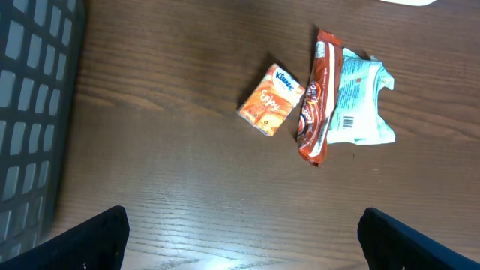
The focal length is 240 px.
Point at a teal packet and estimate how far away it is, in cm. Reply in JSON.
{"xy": [358, 127], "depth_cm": 29.4}
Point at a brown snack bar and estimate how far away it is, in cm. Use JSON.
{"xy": [322, 89], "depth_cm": 29.7}
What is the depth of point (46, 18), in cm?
20.4
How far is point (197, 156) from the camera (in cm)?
30.6
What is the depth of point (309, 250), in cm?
32.0
